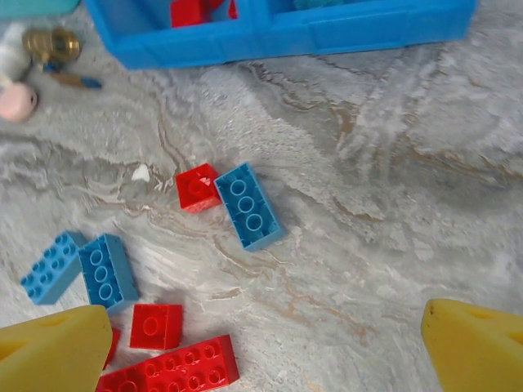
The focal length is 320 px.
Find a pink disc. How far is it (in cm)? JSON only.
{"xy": [18, 102], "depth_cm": 38.0}
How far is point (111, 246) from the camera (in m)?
0.275
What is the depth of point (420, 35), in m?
0.234
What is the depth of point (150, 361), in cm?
23.6
